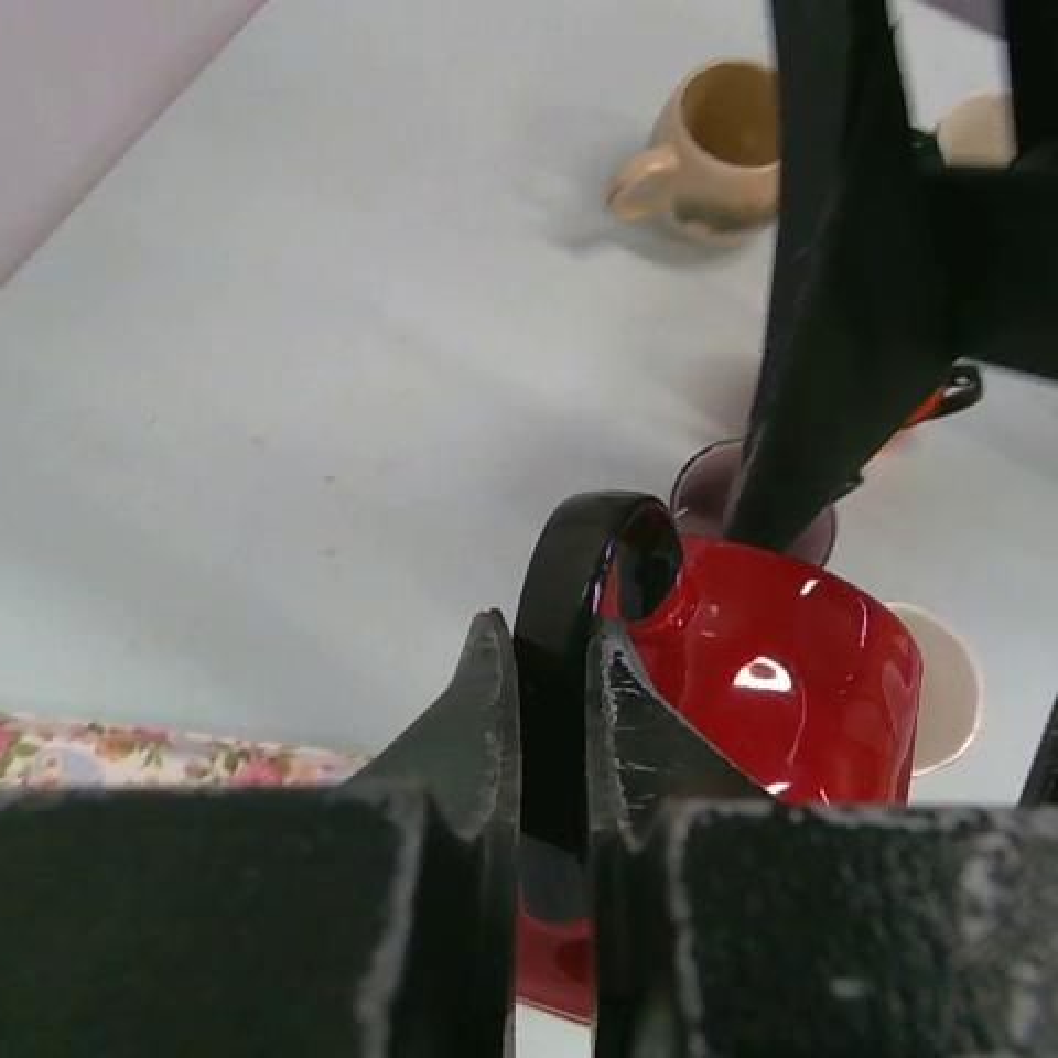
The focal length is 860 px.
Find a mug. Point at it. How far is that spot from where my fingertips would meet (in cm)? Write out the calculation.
Where the fingertips would meet: at (560, 638), depth ~ 14.9 cm
Mug: at (704, 175), depth ~ 51.7 cm
Ahead = object depth - fingertip depth = 51.7 - 14.9 = 36.8 cm
Right of the fingertips ~ 8.2 cm
Down from the fingertips ~ -23.5 cm
Distance = sqrt(ahead**2 + right**2 + down**2) = sqrt(36.8**2 + 8.2**2 + (-23.5)**2) = 44.4 cm
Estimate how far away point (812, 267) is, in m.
0.17
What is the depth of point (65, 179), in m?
0.55
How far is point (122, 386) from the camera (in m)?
0.53
